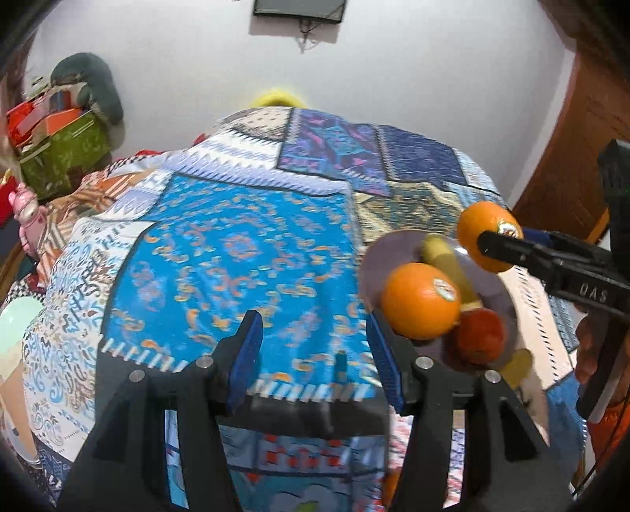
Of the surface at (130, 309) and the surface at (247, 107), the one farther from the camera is the surface at (247, 107).
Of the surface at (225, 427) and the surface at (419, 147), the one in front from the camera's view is the surface at (225, 427).
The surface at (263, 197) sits 30.1cm from the camera.
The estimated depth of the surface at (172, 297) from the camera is 15.5cm.
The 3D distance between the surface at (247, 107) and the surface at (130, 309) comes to 118.2cm.
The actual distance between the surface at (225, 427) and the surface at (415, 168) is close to 50.1cm.
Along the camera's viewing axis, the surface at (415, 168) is 44.0cm out.
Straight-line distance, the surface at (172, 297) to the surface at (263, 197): 18.3cm.
